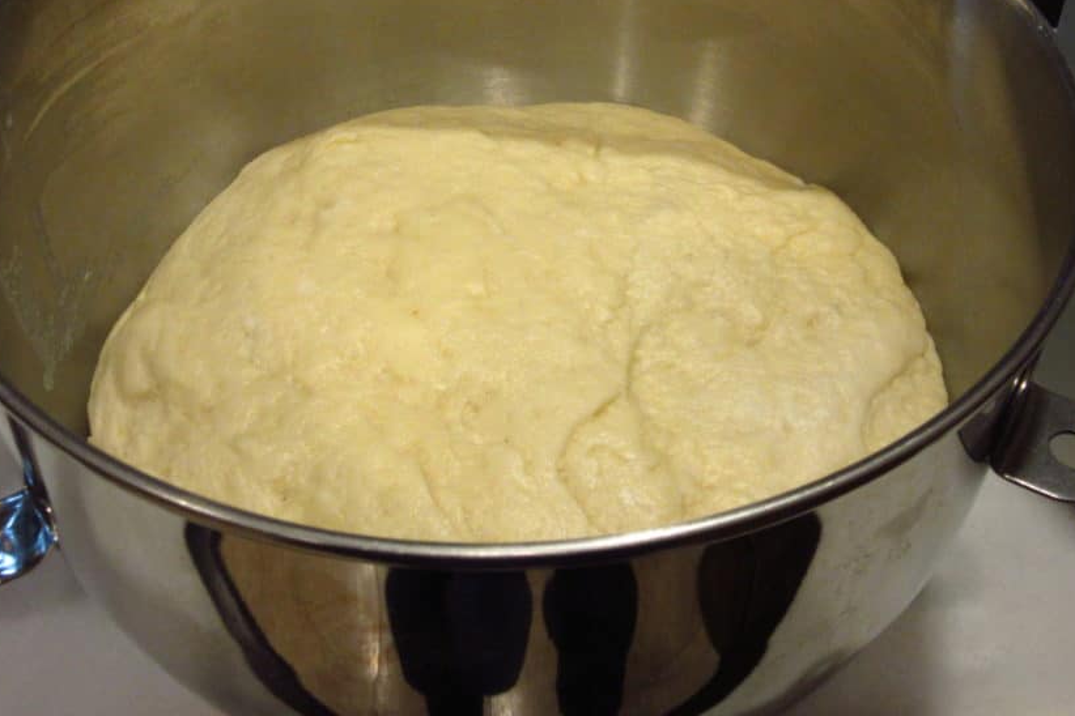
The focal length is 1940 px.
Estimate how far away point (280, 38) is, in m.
0.503
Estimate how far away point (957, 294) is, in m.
0.453
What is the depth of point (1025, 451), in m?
0.371
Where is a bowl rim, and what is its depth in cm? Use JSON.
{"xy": [527, 548], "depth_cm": 31.4}
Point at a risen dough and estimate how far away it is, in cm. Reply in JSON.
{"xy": [511, 331], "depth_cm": 43.0}
